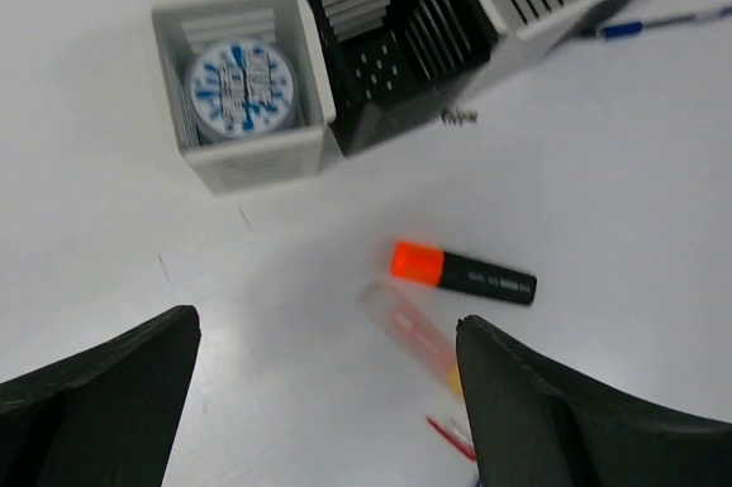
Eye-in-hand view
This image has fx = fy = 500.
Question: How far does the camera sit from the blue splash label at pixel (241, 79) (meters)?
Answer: About 0.284m from the camera.

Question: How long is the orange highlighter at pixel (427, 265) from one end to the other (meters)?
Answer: close to 0.106m

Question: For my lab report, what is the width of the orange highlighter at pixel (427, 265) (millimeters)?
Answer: Around 25mm across.

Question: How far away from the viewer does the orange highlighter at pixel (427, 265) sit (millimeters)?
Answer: Approximately 340mm.

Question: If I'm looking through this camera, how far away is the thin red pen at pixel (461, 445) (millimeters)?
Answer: Estimated at 351mm.

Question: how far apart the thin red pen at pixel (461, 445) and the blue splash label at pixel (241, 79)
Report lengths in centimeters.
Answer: Looks like 28.2cm.

